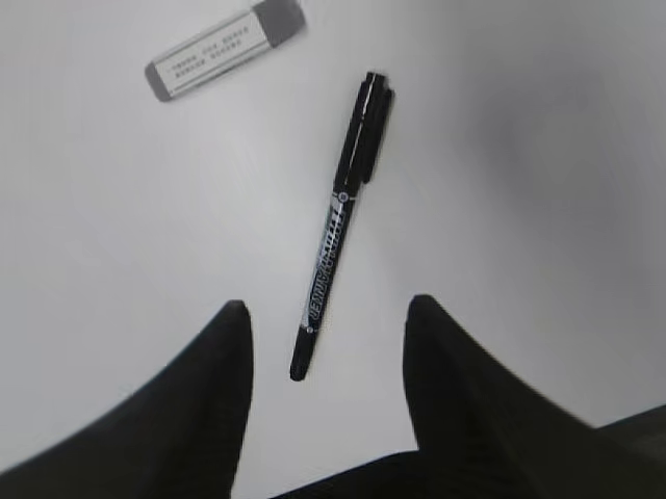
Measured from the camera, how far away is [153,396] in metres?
0.078

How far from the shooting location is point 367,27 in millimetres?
199

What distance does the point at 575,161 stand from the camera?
0.209 m

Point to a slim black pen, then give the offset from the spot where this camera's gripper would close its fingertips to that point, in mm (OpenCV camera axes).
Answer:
[335,222], offset (1, -28, 90)

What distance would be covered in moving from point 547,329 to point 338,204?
0.360ft

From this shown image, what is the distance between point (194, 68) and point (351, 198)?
7.9 centimetres

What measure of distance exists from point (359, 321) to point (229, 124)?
0.340 feet

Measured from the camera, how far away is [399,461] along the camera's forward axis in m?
0.250

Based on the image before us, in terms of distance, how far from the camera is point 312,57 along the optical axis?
203 mm

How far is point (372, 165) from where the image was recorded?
8.25 inches

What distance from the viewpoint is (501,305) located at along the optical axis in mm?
227

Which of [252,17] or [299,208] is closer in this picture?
[252,17]

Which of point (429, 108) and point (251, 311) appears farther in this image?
point (251, 311)

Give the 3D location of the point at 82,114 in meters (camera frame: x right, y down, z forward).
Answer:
(-0.104, -0.048, 0.213)

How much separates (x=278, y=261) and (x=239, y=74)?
80 mm

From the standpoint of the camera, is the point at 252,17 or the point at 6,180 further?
the point at 6,180

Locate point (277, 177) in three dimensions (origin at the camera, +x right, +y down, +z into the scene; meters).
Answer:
(-0.024, -0.022, 0.216)

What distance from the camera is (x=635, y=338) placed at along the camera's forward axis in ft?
0.748
